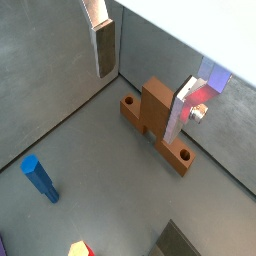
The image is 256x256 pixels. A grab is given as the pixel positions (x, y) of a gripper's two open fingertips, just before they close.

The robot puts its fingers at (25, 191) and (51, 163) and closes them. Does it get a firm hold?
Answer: Yes

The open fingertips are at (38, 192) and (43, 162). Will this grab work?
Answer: Yes

